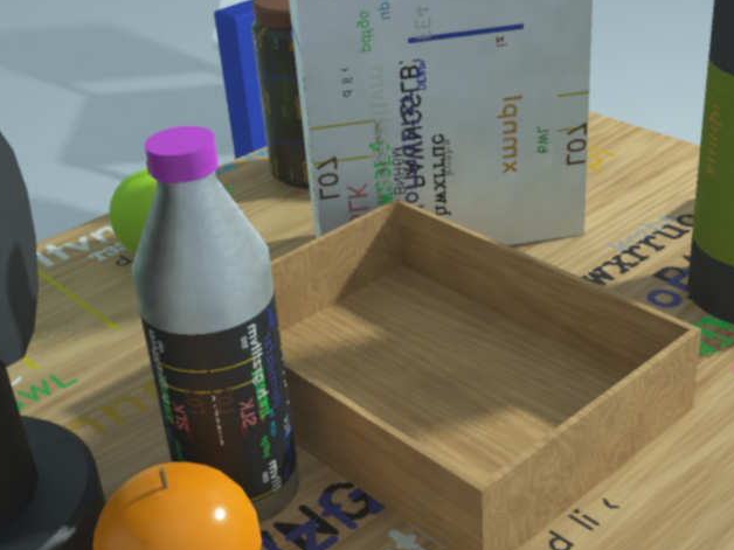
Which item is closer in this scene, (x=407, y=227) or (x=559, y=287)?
(x=559, y=287)

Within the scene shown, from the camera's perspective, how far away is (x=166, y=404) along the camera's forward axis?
52.5 cm

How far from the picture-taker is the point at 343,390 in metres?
0.638

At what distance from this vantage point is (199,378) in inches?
19.87

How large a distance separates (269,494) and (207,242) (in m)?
0.143

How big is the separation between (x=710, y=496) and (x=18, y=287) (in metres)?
0.344

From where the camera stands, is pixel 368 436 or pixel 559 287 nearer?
pixel 368 436

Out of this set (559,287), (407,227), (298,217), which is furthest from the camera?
(298,217)

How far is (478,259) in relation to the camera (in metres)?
0.688

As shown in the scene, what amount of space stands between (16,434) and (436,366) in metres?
0.246

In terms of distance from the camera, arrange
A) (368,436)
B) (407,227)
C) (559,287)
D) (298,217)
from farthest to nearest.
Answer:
(298,217) → (407,227) → (559,287) → (368,436)

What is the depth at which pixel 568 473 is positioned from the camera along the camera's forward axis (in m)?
0.537

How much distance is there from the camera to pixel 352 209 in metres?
0.736

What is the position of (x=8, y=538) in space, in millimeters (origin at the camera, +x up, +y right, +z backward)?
(-121, -164, -509)

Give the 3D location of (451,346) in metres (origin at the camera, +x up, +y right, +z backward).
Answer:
(-0.043, 0.051, -0.668)

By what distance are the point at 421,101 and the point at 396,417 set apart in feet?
0.690

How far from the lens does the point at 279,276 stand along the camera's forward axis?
676 millimetres

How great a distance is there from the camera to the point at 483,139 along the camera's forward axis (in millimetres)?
725

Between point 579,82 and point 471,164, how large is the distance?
86 millimetres

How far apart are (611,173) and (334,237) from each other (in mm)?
266

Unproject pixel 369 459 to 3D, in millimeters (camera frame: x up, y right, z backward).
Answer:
(-92, 1, -552)

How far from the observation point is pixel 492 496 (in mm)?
496
